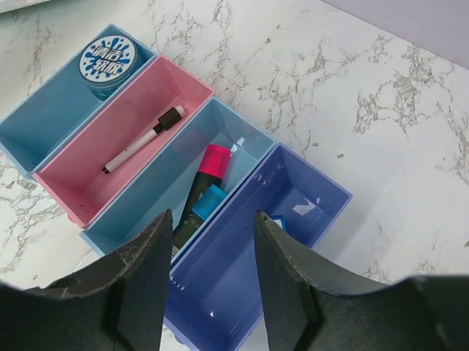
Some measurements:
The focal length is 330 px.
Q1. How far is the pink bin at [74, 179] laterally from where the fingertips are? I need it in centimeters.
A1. 14.4 cm left

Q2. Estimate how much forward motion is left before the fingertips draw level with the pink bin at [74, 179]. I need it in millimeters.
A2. 132 mm

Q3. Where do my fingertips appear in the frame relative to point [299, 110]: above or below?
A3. below

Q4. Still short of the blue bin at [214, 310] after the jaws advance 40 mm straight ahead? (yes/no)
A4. no

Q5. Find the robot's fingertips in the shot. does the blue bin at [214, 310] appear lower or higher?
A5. lower

